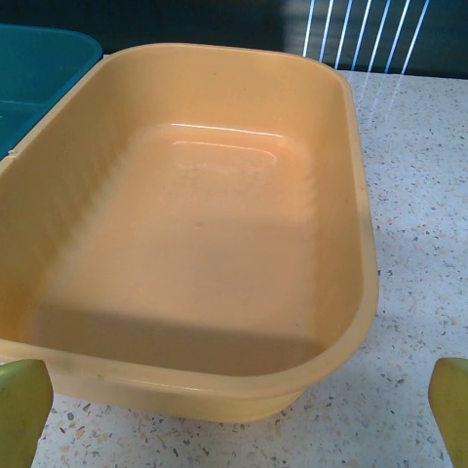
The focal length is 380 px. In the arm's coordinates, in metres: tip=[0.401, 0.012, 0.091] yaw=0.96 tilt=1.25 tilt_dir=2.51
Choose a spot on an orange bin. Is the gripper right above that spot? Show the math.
Orange bin: pixel (168, 246)
Where the gripper would land: (236, 402)
Error right in the picture ≈ -0.035 m
Error up in the picture ≈ 0.113 m
Picture right, in the arm's axes = (cos(yaw), sin(yaw)) = (cos(0.96), sin(0.96)) = (0.574, 0.819)
Picture up, in the arm's axes = (-sin(yaw), cos(yaw)) = (-0.819, 0.574)
Move = error right × picture right + error up × picture up = -0.035 × (0.574, 0.819) + 0.113 × (-0.819, 0.574) = (-0.113, 0.036) m
Target = tip + move = (0.401, 0.012) + (-0.113, 0.036) = (0.288, 0.048) m
Distance to move = √((-0.113)² + 0.036²) = 0.119 m
Lined up (within 0.02 m)? 0.119 ≥ 0.02, so no
